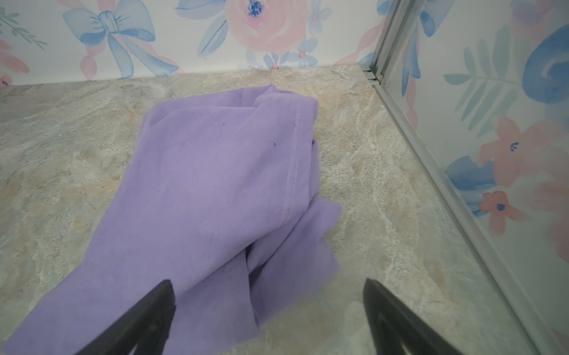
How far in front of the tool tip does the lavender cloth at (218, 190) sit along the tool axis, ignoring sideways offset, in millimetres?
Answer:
81
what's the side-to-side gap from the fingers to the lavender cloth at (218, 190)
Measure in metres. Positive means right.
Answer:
-0.040
